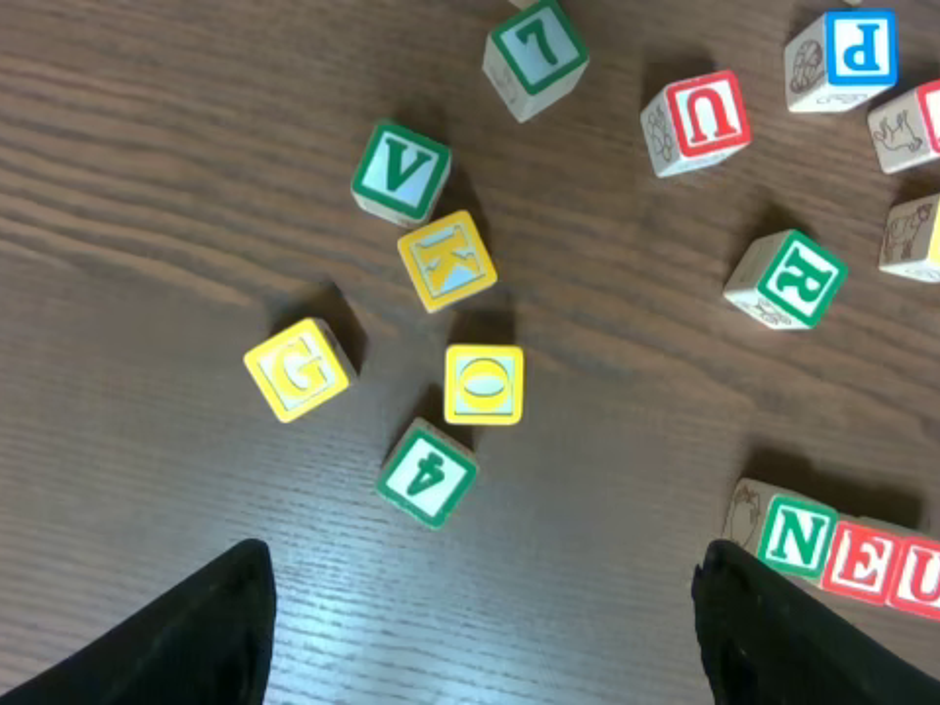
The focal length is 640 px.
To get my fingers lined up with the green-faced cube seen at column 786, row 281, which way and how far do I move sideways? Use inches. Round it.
Best guess: 5 in to the right.

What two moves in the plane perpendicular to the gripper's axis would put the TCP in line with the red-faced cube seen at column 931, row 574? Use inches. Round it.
The gripper should go 7 in to the right and 5 in down.

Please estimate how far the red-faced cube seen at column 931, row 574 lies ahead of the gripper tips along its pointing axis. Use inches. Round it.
Close to 5 in.

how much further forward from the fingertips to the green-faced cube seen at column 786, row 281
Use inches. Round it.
About 7 in along the axis.

